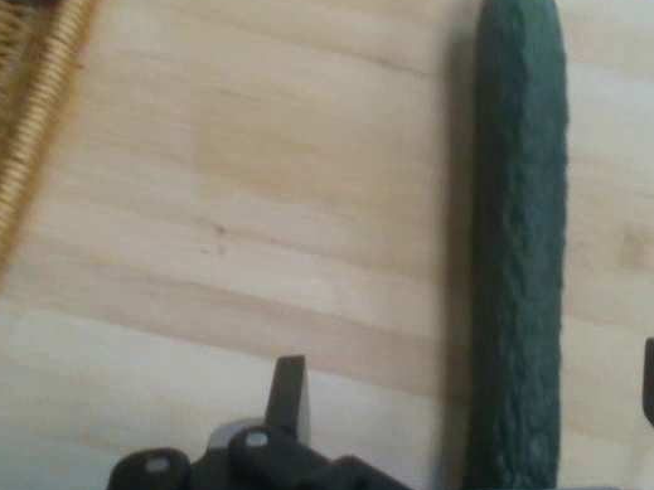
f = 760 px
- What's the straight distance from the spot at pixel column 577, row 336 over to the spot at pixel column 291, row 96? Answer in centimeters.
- The distance is about 16.1cm.
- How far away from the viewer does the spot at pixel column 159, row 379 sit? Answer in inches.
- Depth: 12.0in.
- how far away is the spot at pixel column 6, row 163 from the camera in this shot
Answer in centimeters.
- The camera is 29.9cm from the spot at pixel column 6, row 163.
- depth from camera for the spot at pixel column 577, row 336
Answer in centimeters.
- Somewhere near 32.3cm.
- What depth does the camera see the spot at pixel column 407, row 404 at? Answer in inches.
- Around 12.3in.
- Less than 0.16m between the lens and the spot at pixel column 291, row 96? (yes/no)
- No.
